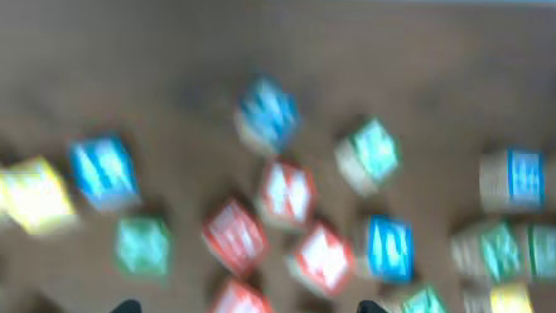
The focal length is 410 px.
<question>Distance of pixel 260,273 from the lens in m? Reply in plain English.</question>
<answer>It's roughly 0.282 m from the lens.</answer>
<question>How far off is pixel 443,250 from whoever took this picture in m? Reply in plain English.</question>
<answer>The depth is 0.320 m.</answer>
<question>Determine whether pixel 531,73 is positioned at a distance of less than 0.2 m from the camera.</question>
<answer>nope</answer>
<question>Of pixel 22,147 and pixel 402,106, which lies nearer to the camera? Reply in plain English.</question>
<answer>pixel 22,147</answer>
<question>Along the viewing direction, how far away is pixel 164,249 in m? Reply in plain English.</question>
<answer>About 0.242 m from the camera.</answer>
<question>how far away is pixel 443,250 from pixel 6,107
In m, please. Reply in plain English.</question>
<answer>About 0.333 m apart.</answer>
